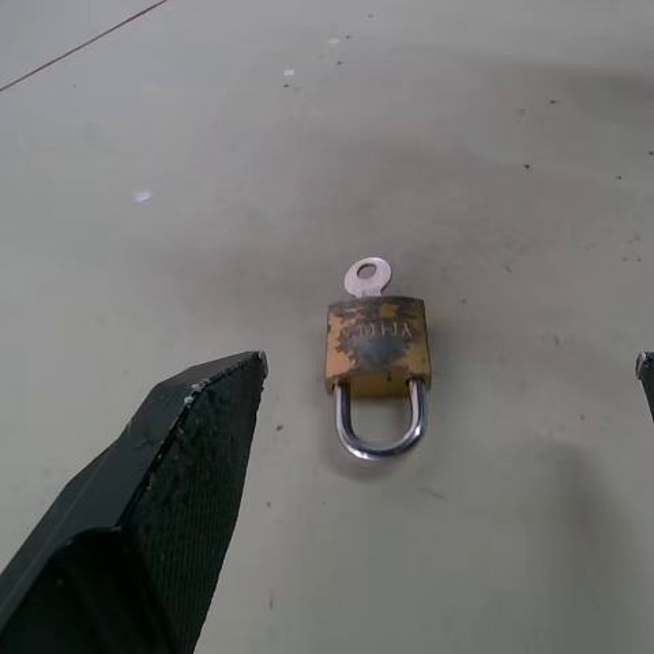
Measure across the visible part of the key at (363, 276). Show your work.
Real size: about 1.2 cm
Opposite edges: (345, 276), (390, 276)
Apparent size = 390 - 345 = 45 px
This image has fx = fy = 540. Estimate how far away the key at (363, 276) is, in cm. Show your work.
Depth = focal length * real size / apparent size = 540 * 1.2 / 45 = 14.4 cm
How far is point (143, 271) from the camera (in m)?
0.142
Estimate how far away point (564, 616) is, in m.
0.087
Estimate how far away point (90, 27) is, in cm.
23.9
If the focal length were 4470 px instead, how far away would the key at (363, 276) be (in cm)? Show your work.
Depth = focal length * real size / apparent size = 4470 * 1.2 / 45 = 119.2 cm
